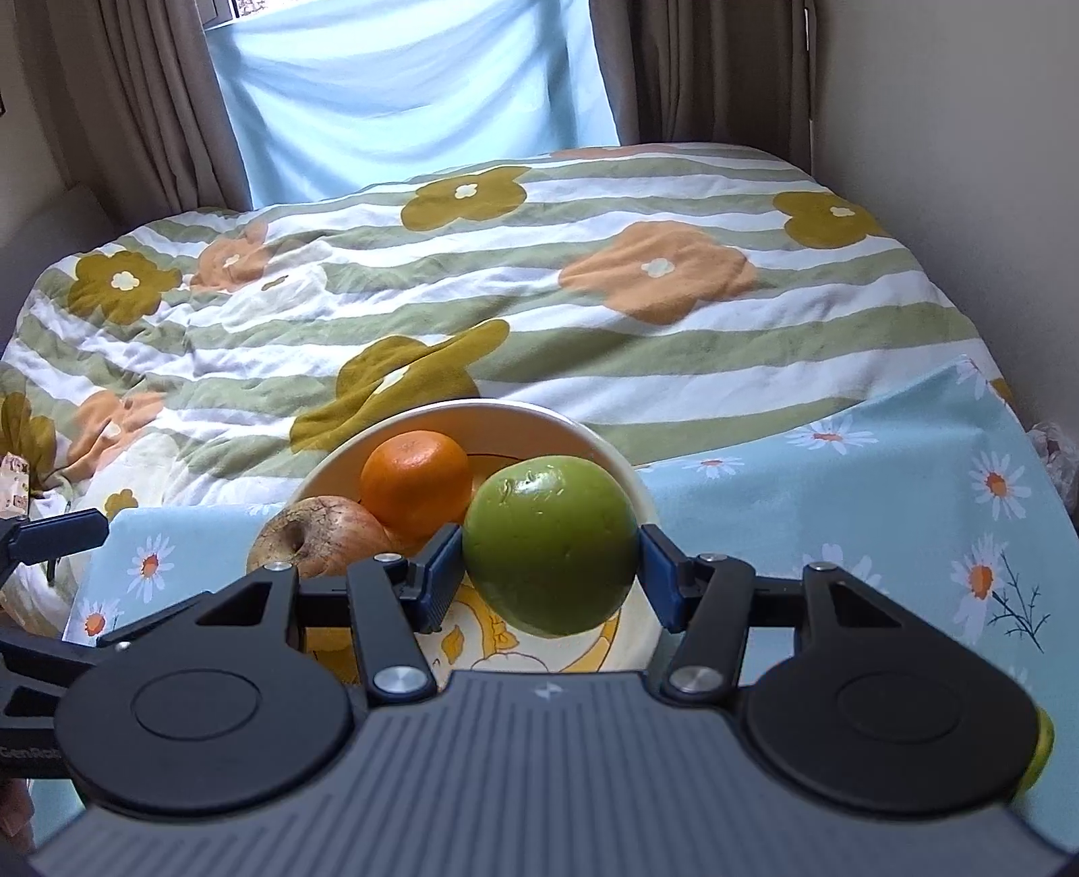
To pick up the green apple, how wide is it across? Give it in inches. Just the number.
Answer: 1.8
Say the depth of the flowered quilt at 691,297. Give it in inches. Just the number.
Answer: 25.7
